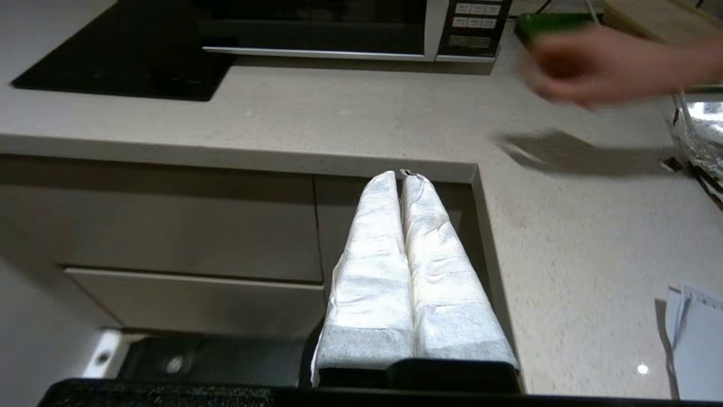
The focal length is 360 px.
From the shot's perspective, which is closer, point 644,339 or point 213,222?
point 644,339

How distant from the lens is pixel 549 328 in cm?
33.1

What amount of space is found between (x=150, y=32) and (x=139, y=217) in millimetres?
383

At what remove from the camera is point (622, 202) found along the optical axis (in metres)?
0.443

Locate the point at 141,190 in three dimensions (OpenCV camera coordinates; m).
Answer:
(-0.366, -0.021, 0.601)

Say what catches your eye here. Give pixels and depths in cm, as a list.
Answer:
- microwave [361, 34]: 56.9 cm

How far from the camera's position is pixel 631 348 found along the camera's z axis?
319 millimetres

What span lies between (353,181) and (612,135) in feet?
1.256

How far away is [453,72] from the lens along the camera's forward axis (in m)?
0.635

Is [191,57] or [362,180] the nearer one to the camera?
[362,180]

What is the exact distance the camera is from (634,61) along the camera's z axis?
1.139ft

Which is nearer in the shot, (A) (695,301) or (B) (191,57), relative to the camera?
(A) (695,301)

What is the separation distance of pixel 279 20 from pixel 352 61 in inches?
5.88

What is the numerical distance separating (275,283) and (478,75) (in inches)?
23.24

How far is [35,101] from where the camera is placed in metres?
0.591

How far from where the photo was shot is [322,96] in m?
0.590

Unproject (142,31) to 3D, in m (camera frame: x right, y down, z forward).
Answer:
(-0.450, -0.349, 0.740)

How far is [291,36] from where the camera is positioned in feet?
1.900
